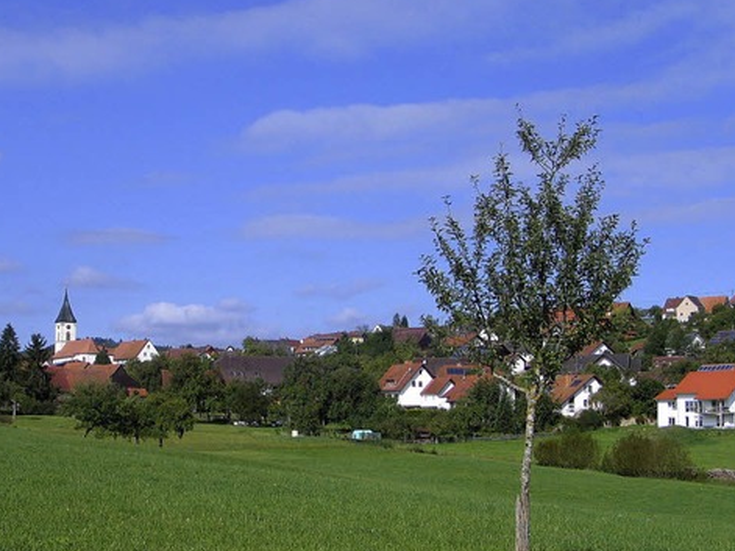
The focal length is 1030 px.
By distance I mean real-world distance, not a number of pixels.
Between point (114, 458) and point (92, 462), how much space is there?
4604mm

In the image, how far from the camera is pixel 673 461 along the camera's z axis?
70.4 meters

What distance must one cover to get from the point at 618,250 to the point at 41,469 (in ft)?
76.1

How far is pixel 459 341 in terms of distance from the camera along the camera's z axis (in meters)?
18.7

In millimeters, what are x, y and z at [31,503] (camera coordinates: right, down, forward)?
(-8043, 5464, 24490)

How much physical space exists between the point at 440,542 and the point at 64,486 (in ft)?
40.0

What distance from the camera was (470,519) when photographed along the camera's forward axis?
91.5ft

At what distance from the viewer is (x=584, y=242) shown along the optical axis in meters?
18.1

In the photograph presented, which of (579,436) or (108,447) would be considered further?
(579,436)

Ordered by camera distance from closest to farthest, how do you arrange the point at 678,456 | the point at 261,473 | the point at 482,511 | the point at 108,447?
the point at 482,511, the point at 261,473, the point at 108,447, the point at 678,456

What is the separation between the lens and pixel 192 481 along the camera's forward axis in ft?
112

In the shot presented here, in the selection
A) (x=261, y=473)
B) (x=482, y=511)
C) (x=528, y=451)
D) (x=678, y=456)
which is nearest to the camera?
(x=528, y=451)

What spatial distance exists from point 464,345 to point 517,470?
5172 centimetres

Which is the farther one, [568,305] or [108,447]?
[108,447]

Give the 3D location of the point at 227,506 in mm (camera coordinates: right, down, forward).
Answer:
(-3654, 6011, 26755)

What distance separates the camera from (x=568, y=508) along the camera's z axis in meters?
39.9

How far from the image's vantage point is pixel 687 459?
70.7 meters

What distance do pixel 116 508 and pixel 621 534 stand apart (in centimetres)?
1322

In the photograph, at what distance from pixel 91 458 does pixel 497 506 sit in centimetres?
1728

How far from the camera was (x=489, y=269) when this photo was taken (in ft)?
60.0

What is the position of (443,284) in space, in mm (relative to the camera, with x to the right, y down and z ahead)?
(1363, 168, 18513)

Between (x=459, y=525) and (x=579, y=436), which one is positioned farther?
(x=579, y=436)

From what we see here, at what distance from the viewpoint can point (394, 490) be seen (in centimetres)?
3906
